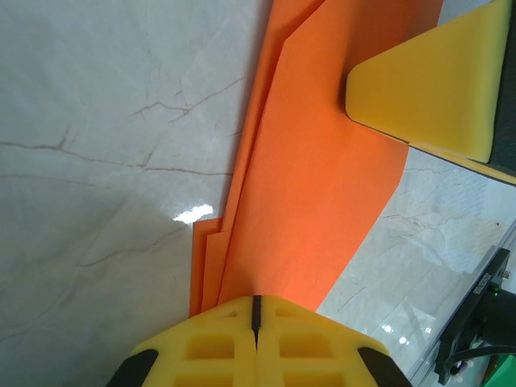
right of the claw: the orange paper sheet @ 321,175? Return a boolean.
true
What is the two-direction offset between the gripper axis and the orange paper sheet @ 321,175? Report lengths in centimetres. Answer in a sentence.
It's 2.0 centimeters to the right and 3.4 centimeters up in the gripper's frame.
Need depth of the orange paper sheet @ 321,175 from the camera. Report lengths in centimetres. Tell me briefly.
Estimated at 9.9 centimeters.
